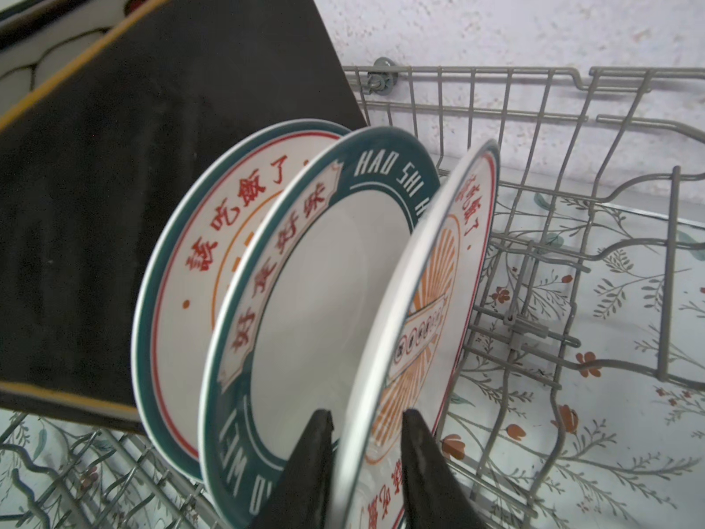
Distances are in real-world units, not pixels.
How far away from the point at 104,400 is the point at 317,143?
136 mm

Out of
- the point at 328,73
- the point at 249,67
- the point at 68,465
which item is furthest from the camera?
the point at 68,465

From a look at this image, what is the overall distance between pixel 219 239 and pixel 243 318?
0.047 m

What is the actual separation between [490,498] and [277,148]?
0.220m

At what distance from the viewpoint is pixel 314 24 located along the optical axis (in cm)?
16.3

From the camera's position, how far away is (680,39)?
0.628 feet

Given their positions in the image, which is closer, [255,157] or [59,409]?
[255,157]

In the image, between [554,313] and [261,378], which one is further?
[554,313]

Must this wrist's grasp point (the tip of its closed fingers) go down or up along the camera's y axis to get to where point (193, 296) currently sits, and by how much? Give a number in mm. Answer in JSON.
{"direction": "up", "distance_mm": 37}

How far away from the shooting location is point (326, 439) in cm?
8.3

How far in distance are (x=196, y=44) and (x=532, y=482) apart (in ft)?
0.908

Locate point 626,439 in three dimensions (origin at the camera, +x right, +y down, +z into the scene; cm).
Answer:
(16.8, 10.0, 17.5)

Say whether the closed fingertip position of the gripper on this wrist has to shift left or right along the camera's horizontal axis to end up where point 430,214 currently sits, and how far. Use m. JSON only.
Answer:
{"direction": "right", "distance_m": 0.019}

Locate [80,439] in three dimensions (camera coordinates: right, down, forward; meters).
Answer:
(-0.235, 0.141, 0.272)

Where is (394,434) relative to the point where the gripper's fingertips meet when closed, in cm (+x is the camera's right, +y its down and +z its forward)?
(1.4, 2.0, 3.2)

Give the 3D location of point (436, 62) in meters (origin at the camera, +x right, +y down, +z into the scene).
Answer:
(0.084, -0.190, 0.288)

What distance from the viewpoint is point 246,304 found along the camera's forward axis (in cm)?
8.6

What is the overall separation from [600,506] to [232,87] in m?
0.286

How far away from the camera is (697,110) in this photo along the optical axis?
21.2 centimetres

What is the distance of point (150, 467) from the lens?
0.245 m

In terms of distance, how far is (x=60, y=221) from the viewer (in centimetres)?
10.4

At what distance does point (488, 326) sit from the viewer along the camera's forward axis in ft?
0.744

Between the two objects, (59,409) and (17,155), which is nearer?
(17,155)

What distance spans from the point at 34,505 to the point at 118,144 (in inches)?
11.54

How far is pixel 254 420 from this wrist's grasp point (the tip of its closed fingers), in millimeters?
42

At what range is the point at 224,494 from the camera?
95 mm

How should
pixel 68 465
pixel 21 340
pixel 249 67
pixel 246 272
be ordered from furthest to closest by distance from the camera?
pixel 68 465 → pixel 249 67 → pixel 21 340 → pixel 246 272
